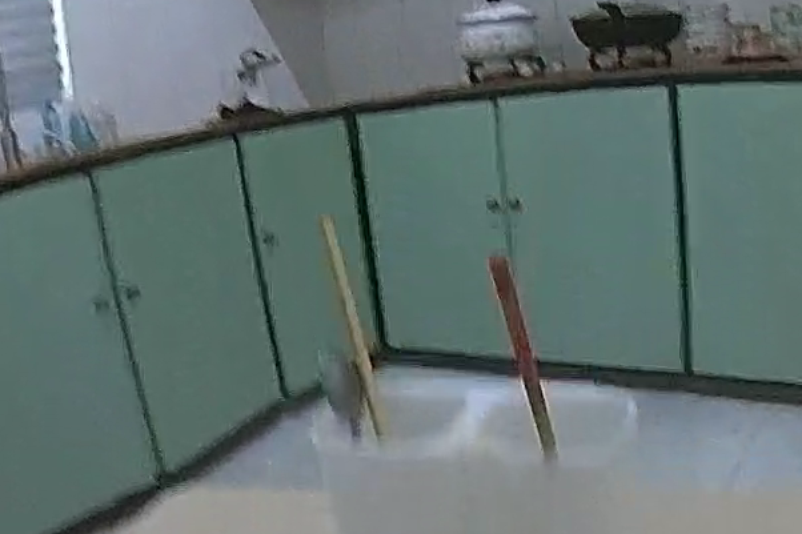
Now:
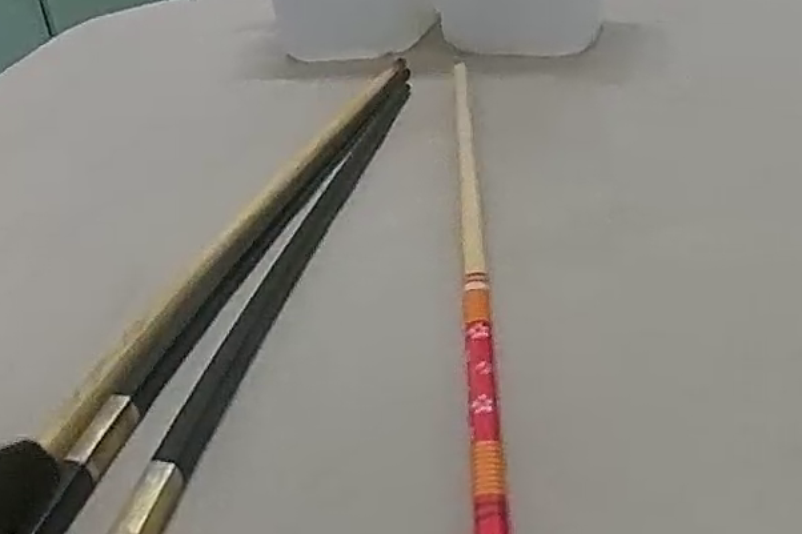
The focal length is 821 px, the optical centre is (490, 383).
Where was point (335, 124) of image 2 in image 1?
out of view
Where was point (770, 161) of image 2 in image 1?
out of view
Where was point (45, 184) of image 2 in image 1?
out of view
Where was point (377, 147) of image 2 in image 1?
out of view
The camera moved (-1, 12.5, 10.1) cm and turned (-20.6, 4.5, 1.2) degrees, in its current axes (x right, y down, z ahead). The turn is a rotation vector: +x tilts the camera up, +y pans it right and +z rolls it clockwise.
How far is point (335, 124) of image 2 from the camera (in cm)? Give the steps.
Match in image 1: out of view, so can't triangulate
Depth ≈ 27.2 cm
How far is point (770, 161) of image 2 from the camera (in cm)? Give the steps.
Match in image 1: out of view, so can't triangulate
Depth ≈ 23.4 cm
